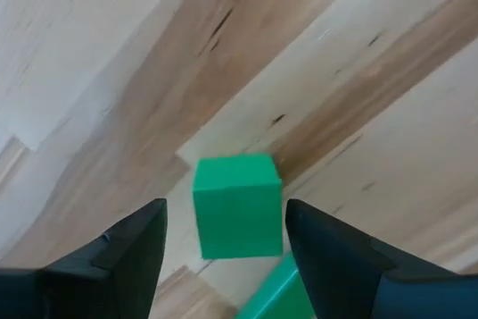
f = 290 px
Operator: How big is the gap between the gripper tips and the green cube near (x=236, y=207)?
Robot: 0.8 cm
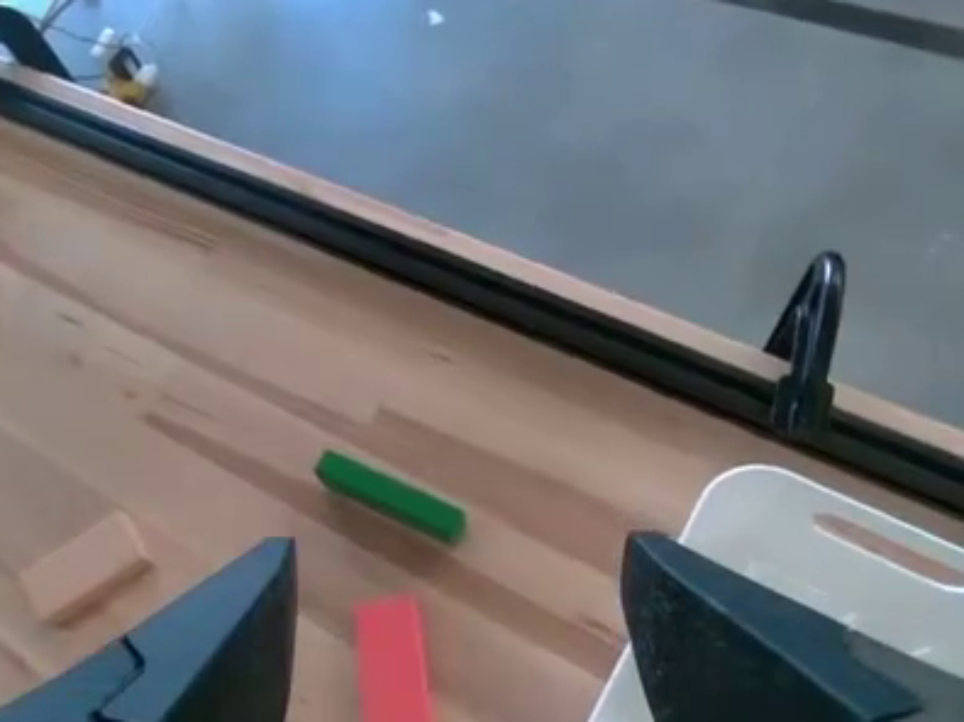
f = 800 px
Operator: How big is the gap between the gripper tips and the white tray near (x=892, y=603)?
A. 29.6 cm
B. 13.9 cm
Robot: A
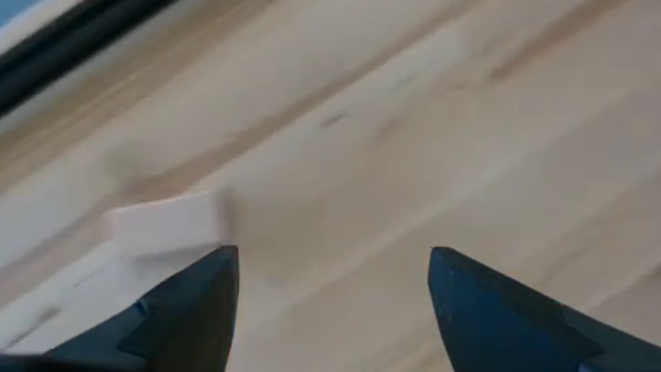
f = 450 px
Operator: How big is the gap between the gripper tips and the tan block?
A. 8.0 cm
B. 15.9 cm
Robot: B
